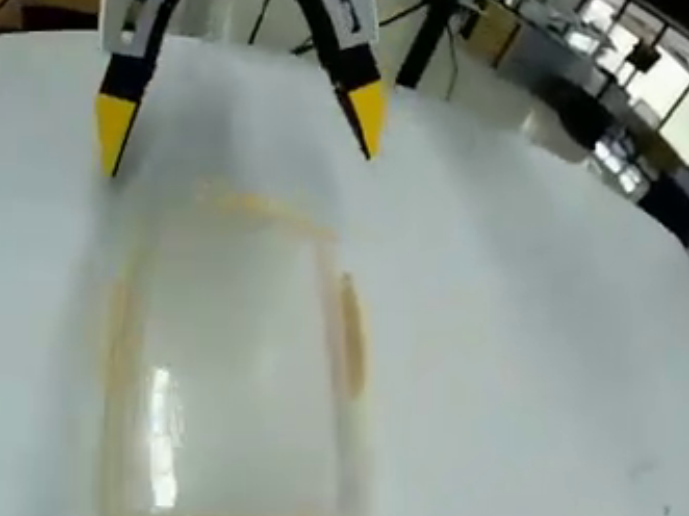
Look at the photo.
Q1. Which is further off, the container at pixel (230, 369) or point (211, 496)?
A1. the container at pixel (230, 369)

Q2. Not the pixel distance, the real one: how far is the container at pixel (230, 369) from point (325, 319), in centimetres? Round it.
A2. 6 centimetres

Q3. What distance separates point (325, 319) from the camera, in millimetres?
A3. 224 millimetres

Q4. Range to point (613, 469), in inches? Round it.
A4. 10 inches

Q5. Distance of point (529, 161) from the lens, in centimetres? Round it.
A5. 53 centimetres

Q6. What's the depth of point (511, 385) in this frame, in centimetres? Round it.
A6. 25 centimetres

